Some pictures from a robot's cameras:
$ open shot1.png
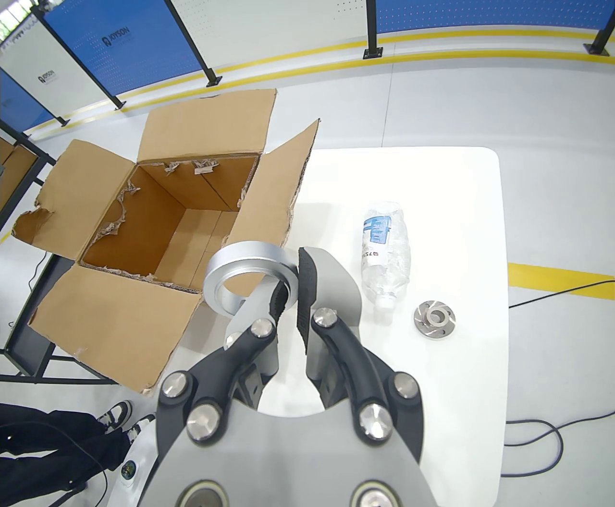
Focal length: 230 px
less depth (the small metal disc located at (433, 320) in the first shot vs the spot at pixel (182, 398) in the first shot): spot at pixel (182, 398) in the first shot
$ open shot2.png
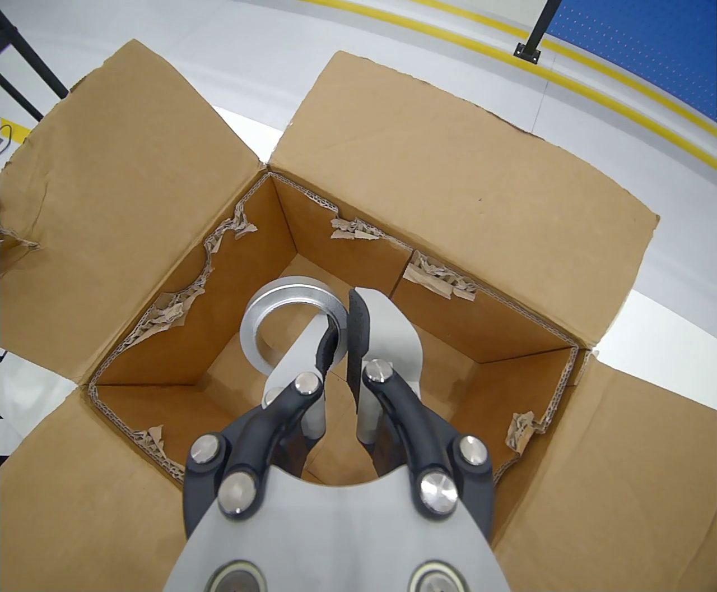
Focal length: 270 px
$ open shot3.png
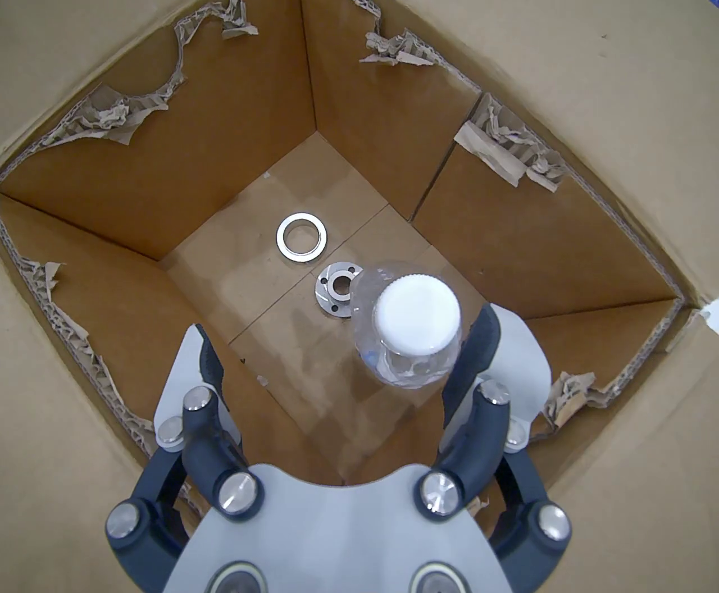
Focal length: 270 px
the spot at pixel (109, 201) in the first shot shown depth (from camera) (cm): 44
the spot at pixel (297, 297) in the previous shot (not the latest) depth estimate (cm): 12
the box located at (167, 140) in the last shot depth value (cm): 18
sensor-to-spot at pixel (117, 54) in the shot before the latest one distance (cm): 17
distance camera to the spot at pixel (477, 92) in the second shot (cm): 135
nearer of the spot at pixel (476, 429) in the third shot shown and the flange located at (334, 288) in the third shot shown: spot at pixel (476, 429) in the third shot shown
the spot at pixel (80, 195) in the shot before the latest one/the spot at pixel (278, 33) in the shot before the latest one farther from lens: spot at pixel (278, 33) in the shot before the latest one
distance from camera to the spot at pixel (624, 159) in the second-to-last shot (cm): 126
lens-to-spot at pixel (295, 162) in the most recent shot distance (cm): 29
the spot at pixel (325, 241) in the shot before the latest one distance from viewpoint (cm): 29
